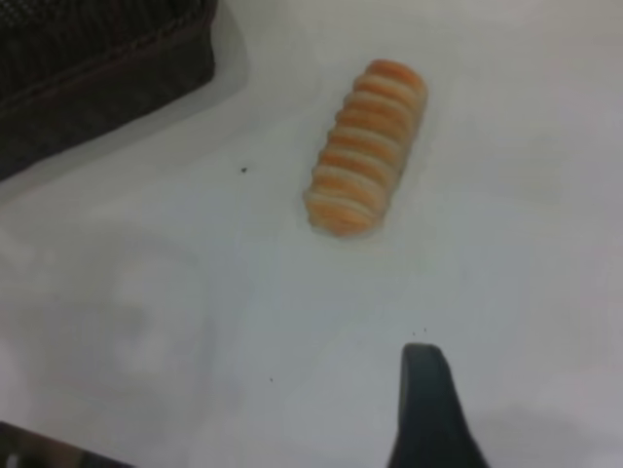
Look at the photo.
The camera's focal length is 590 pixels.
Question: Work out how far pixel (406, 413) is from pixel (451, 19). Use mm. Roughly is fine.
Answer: 485

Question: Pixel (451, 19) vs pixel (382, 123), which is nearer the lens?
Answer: pixel (382, 123)

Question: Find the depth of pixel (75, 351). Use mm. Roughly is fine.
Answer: 472

